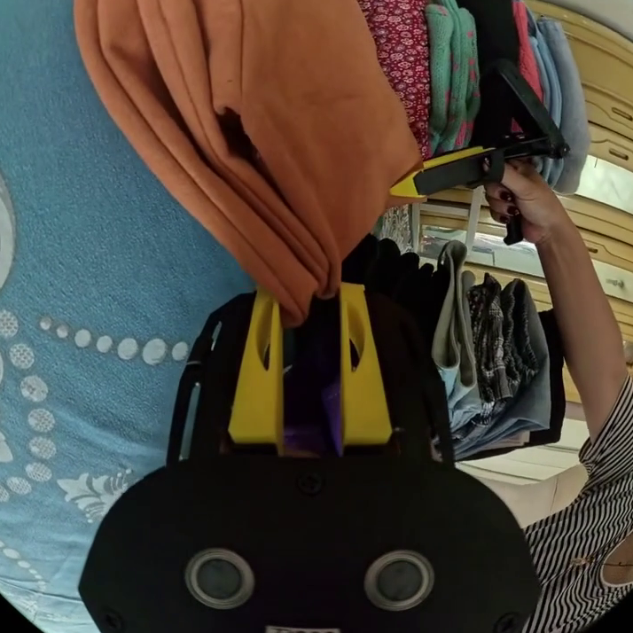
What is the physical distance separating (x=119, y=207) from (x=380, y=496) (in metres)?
0.16

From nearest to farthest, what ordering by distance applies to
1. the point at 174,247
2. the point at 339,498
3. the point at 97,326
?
1. the point at 339,498
2. the point at 97,326
3. the point at 174,247

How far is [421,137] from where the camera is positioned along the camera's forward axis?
0.28 m

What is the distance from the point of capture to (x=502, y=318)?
269mm

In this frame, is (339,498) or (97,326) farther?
(97,326)

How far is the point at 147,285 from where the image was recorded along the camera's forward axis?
12.8 centimetres

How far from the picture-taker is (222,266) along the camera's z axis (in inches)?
6.76

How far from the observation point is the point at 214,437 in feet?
0.21

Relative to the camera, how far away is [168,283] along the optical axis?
5.52 inches

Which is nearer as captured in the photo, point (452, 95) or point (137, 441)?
point (137, 441)

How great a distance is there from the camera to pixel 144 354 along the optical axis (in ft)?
0.45

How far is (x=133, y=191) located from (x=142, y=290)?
5.8 centimetres

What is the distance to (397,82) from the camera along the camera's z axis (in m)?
0.23

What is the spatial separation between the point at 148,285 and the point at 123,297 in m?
0.02

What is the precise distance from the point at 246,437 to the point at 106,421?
133 mm

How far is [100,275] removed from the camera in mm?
100

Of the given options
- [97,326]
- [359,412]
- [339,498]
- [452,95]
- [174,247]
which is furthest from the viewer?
[452,95]

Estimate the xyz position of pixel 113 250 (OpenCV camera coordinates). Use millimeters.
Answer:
(-109, -33, 102)

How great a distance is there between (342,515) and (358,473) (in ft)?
0.04

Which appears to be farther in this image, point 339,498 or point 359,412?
point 359,412

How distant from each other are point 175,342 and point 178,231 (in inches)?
2.97

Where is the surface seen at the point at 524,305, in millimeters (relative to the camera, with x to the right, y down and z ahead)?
(291, -9, 278)

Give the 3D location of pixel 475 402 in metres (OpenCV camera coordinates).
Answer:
(0.170, 0.095, 0.228)
